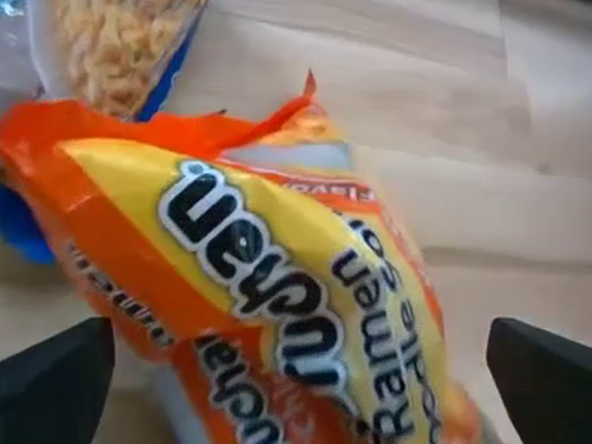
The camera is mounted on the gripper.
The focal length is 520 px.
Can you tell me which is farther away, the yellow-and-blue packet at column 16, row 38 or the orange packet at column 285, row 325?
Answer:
The yellow-and-blue packet is the farther one.
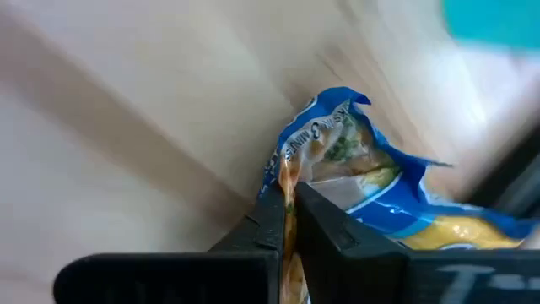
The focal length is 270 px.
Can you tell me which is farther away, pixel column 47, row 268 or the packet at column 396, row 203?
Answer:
The packet at column 396, row 203 is the farther one.
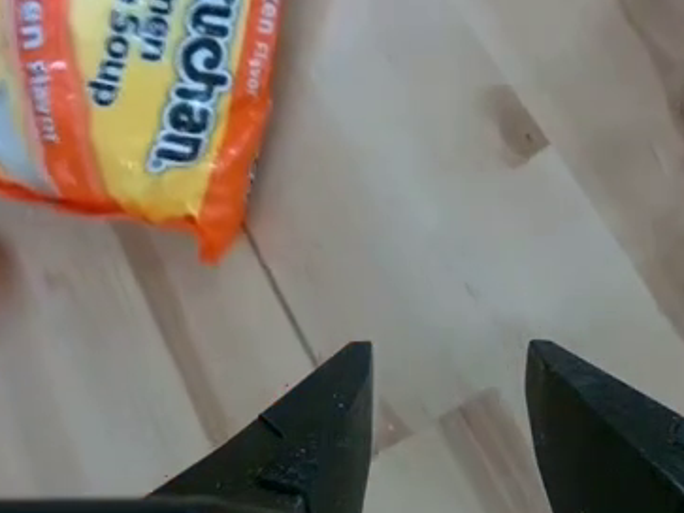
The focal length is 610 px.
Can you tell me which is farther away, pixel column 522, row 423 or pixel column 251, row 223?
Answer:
Pixel column 251, row 223 is the farther one.
